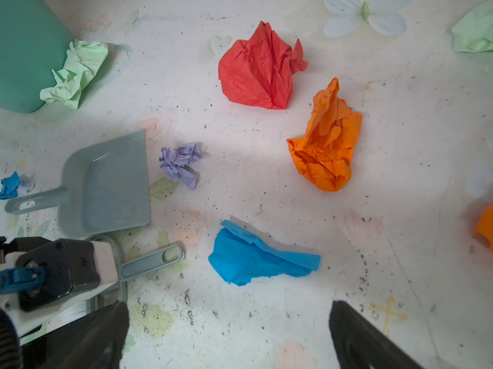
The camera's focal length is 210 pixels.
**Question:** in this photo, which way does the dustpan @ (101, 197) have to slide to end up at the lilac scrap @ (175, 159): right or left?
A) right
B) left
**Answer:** A

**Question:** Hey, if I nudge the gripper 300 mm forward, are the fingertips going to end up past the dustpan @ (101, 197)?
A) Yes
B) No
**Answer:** A

